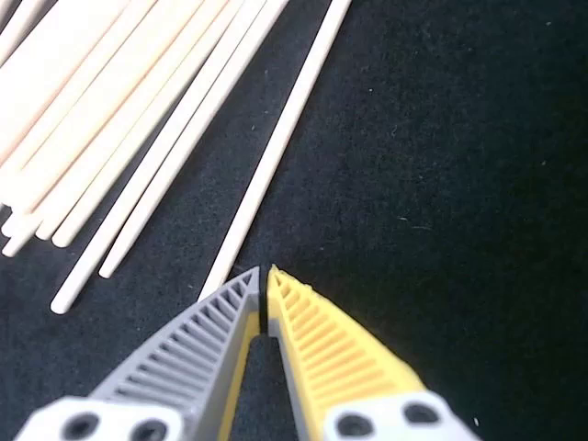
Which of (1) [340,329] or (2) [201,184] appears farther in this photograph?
(2) [201,184]

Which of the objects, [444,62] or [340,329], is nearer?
[340,329]

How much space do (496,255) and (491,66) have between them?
5.8cm

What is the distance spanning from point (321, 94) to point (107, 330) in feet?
0.349

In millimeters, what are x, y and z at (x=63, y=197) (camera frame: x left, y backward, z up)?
(75, -144, 6)

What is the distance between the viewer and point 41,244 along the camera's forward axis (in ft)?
0.484

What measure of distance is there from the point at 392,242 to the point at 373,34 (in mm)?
67

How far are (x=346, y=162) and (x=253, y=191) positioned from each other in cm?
3.2

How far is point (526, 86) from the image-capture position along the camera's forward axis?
0.418 ft

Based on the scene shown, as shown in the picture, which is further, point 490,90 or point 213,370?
point 490,90

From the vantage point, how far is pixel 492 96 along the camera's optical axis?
129 millimetres

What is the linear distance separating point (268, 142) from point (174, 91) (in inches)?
1.43

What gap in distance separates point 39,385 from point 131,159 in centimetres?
8.4

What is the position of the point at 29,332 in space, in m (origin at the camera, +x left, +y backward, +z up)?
(0.088, -0.146, -0.041)

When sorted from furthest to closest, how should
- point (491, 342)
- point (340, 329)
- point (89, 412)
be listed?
point (491, 342) > point (340, 329) > point (89, 412)

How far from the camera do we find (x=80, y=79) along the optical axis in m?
0.144

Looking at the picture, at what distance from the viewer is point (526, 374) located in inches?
4.83

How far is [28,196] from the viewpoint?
145mm

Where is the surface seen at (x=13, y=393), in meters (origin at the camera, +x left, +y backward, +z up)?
(0.095, -0.146, -0.062)

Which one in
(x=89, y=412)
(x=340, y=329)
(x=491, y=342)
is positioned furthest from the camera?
(x=491, y=342)

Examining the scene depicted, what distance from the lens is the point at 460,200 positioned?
12.8 cm

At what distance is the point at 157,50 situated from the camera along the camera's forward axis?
0.140m

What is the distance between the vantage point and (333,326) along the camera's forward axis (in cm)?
9.9
